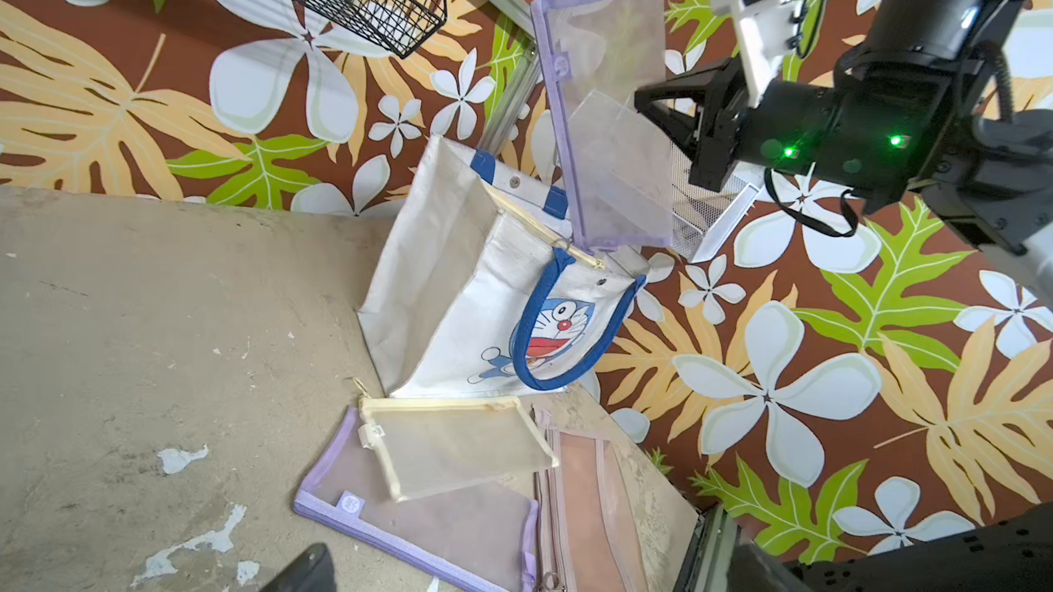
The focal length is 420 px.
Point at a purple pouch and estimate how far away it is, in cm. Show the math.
Location: (463, 532)
Edge pixels: (320, 455), (535, 569)
Apparent span = √((535 - 320)² + (569 - 455)²) = 243 px
Actual span ≈ 22.3 cm
Distance = focal length × actual span / apparent span = 420 × 22.3 / 243 = 38.5 cm
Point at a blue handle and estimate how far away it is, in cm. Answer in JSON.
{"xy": [562, 259], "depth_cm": 39.7}
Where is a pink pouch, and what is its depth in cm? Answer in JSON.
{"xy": [591, 587], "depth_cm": 40.9}
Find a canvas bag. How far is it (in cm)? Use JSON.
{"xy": [484, 290], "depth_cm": 41.7}
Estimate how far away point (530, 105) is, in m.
0.797
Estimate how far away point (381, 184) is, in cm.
72.7
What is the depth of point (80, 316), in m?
0.343
